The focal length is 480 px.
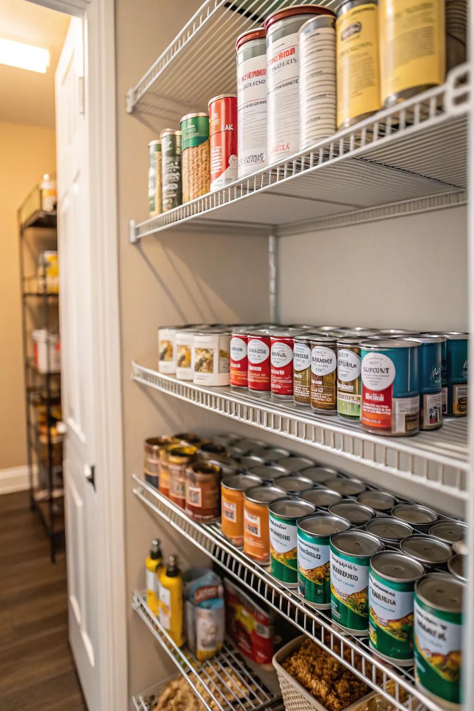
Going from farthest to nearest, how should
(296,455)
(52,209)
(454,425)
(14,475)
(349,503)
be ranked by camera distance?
1. (14,475)
2. (52,209)
3. (296,455)
4. (349,503)
5. (454,425)

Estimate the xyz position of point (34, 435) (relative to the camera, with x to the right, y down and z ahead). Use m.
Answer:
(-1.50, 0.59, 3.55)

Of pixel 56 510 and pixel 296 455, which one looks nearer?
pixel 296 455

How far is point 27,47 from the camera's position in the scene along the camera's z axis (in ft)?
7.70

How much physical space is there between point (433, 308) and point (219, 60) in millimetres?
831

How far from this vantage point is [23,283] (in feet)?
11.7

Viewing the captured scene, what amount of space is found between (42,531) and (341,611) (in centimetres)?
269

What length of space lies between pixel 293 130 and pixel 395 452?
0.68 meters

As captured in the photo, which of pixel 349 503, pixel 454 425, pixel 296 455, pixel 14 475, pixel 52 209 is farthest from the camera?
pixel 14 475

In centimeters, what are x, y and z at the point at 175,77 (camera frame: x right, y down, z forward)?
(-17, -75, 129)

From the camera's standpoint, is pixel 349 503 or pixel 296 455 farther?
pixel 296 455

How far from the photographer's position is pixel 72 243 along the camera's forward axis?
1644mm

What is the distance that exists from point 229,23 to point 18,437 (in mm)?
3365

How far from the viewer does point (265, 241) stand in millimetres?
1621

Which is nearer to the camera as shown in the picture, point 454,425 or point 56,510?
point 454,425

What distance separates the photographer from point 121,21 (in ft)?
4.38

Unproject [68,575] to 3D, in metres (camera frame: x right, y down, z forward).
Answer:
(-0.70, 0.92, 2.00)

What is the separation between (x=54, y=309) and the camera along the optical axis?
339 centimetres

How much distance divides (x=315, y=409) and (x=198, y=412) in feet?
2.67

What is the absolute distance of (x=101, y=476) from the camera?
56.1 inches

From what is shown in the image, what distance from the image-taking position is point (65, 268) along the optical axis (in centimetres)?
180

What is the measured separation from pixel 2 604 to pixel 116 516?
1.32 meters

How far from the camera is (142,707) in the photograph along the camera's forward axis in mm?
1423
